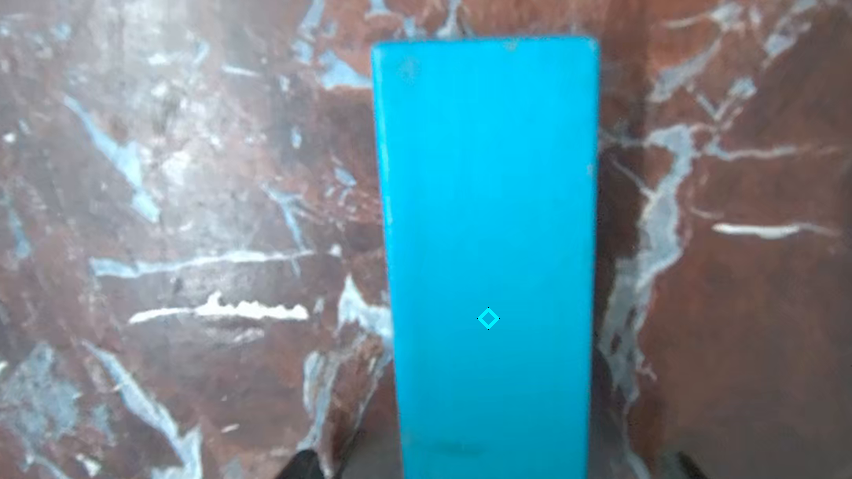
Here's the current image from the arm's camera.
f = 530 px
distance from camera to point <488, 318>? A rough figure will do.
0.08 m

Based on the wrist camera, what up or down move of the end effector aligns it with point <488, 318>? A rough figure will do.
up: 0.04 m

